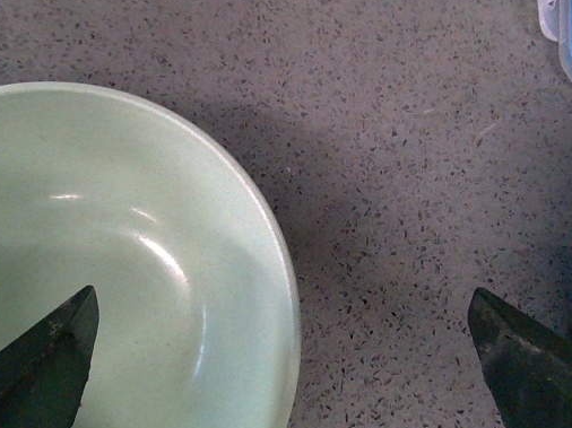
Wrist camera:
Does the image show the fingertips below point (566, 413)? No.
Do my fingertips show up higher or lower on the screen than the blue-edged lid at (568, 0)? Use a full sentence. The fingertips are lower in the camera image.
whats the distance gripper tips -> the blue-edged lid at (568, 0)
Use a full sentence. The blue-edged lid at (568, 0) lies roughly 9 in from the fingertips.
